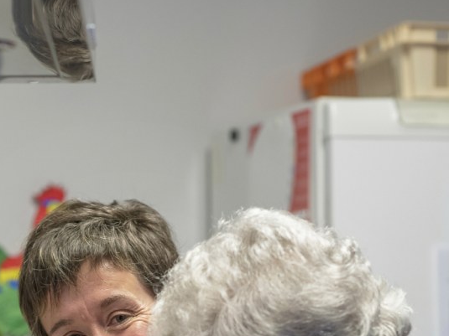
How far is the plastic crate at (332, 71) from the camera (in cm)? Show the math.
Endpoints: (300, 77), (356, 76)
Actual size ≈ 12.5 cm
Size in the image = √((356 − 300)² + (77 − 76)²) = 56 px
Focal length ≈ 2390 px
Depth = focal length × actual size ÷ size in the image = 2390 × 12.5 ÷ 56 = 533.5 cm
